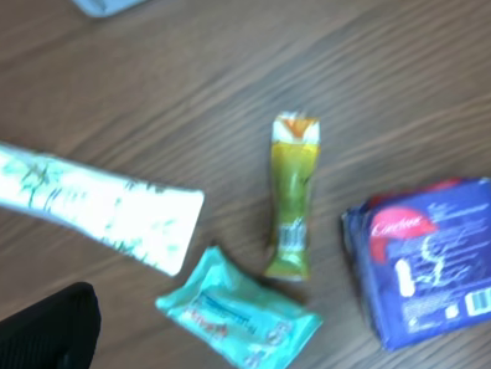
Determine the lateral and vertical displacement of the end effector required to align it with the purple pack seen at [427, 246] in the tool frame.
The gripper should go 10.2 cm to the right and 13.3 cm down.
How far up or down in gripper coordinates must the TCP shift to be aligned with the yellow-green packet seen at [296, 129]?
The gripper should go 4.8 cm down.
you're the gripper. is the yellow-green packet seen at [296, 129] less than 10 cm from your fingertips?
No.
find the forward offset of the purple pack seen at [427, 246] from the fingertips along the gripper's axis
Looks like 19.4 cm.
